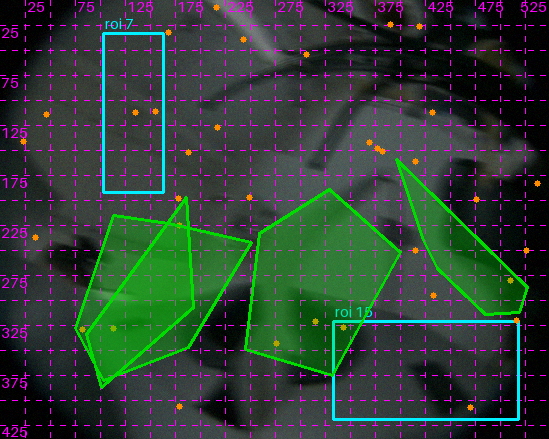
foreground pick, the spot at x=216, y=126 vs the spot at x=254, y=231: The spot at x=254, y=231.
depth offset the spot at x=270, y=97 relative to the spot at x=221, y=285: 23.1 cm.
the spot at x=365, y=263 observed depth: 49.2 cm.
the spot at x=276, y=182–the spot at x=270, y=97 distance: 135.4 cm.
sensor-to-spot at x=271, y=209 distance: 86.6 cm.
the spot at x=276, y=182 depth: 92.4 cm.
